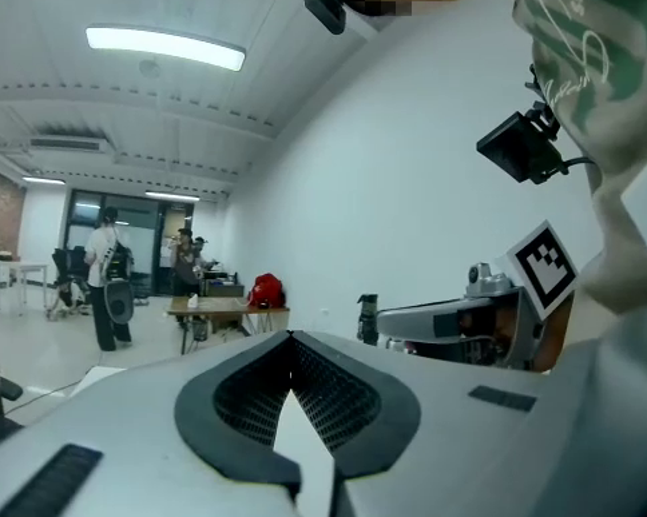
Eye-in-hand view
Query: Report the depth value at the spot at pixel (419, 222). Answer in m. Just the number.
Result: 0.921
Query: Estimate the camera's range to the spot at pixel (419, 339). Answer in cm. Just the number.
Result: 18.5
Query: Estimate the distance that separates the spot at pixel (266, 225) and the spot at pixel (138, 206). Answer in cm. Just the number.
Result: 364.2
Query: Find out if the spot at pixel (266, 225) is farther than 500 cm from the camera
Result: no
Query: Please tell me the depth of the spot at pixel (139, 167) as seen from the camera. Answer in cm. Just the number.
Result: 255.5
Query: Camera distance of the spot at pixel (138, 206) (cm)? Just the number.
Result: 328.8
